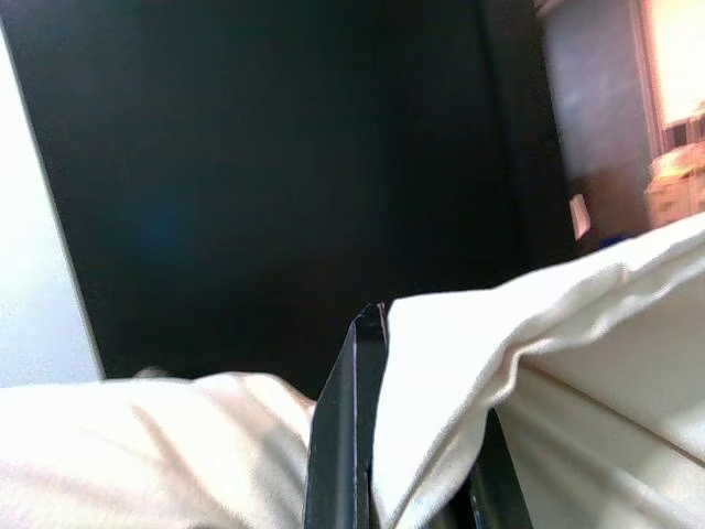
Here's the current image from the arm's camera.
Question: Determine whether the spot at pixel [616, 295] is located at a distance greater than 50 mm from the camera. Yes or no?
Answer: yes

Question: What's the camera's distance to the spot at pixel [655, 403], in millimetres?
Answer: 86 mm

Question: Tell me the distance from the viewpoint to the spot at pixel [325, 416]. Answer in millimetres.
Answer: 73 mm

